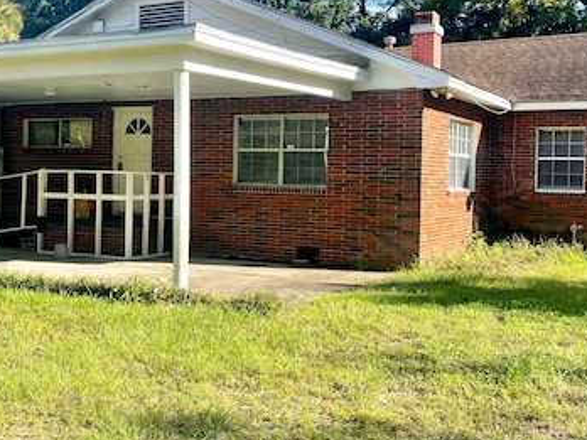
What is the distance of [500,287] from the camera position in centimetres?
1017

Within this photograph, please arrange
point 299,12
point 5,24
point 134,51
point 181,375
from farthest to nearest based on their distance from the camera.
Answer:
point 299,12
point 5,24
point 134,51
point 181,375

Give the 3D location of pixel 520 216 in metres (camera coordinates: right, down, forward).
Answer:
(4.16, -0.08, 15.23)

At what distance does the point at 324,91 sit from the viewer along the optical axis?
11.2 m

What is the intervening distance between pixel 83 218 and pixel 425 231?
5.47m

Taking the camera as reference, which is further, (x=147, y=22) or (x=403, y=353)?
(x=147, y=22)

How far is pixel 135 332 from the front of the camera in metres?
6.99

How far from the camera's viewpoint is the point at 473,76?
16684 mm

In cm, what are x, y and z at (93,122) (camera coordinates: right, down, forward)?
(-364, -178, 1439)

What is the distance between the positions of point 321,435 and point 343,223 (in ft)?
24.8

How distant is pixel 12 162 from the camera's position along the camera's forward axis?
15.2 metres

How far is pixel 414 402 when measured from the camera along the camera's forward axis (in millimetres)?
5333

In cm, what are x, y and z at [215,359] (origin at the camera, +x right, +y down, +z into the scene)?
(-60, 107, 620)

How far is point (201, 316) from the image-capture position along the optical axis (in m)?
7.83

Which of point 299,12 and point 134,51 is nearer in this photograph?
point 134,51

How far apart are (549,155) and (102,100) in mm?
8138

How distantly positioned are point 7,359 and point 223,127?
744cm

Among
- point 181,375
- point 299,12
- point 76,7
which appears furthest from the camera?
point 76,7

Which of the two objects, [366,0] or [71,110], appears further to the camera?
[366,0]

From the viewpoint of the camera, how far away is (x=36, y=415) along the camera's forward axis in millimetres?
4793

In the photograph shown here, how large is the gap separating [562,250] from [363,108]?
4.49 metres

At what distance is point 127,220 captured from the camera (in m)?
12.2

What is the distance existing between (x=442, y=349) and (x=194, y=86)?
622 cm
